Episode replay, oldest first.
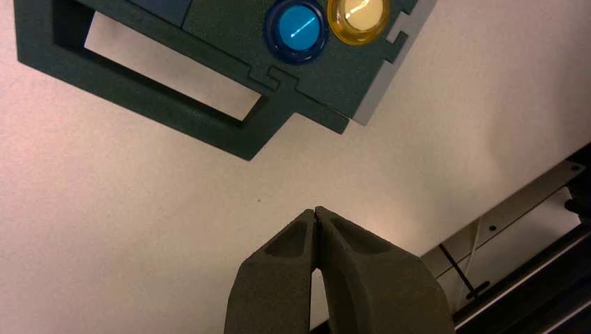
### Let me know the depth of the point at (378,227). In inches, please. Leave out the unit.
12.2

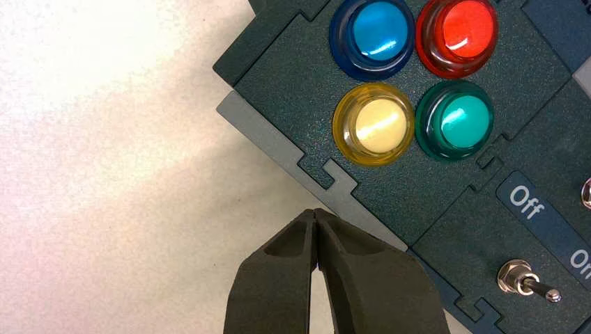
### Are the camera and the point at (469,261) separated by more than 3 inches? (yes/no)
yes

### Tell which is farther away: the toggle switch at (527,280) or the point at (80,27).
point at (80,27)

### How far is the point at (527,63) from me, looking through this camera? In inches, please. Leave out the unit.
5.0

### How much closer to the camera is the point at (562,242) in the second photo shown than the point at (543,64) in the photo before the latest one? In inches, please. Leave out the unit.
5.3

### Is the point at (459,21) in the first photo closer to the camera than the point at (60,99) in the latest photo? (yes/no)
no

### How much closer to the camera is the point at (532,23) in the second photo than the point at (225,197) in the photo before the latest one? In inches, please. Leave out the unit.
5.7

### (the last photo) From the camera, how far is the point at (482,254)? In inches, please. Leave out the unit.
5.6

